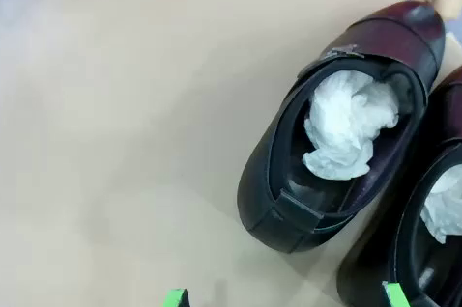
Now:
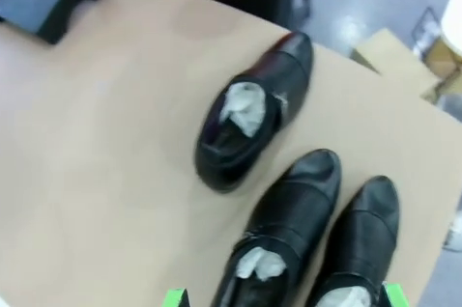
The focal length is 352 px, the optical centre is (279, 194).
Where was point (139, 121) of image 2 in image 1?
[228, 147]
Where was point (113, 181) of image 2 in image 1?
[171, 262]
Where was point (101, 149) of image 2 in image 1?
[146, 190]
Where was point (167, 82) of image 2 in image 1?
[284, 80]
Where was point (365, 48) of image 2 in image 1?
hidden
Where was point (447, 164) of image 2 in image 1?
out of view
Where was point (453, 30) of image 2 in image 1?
out of view
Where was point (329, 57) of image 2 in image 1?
out of view
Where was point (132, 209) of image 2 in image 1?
out of view
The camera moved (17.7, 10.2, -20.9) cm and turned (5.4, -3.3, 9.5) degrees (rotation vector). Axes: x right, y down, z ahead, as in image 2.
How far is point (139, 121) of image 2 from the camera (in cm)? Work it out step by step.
Match in image 1: (228, 147)
Lens distortion: too large to triangulate
Depth by eye ≈ 47.7 cm
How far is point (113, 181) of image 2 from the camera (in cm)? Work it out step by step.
Match in image 1: (171, 262)
Lens distortion: too large to triangulate
Depth by eye ≈ 45.1 cm
